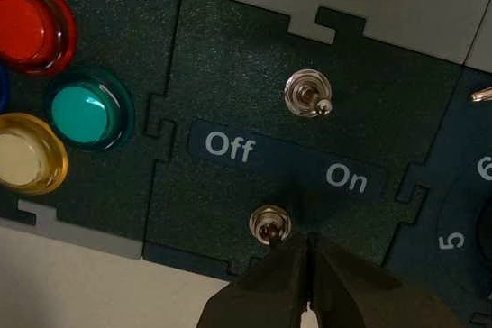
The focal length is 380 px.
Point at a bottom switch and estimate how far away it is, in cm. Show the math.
Location: (270, 226)
Opposite edges: (250, 230), (289, 217)
Apparent size = √((289 - 250)² + (230 - 217)²) = 41 px
Actual size ≈ 1.7 cm
Depth = focal length · actual size / apparent size = 380 · 1.7 / 41 = 15.8 cm
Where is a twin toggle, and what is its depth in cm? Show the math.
Location: (307, 95)
Opposite edges: (306, 69), (308, 117)
Apparent size = √((308 - 306)² + (117 - 69)²) = 48 px
Actual size ≈ 1.7 cm
Depth = focal length · actual size / apparent size = 380 · 1.7 / 48 = 13.5 cm
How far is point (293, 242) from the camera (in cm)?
12.8
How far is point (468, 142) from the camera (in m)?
0.141
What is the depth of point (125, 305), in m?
0.272
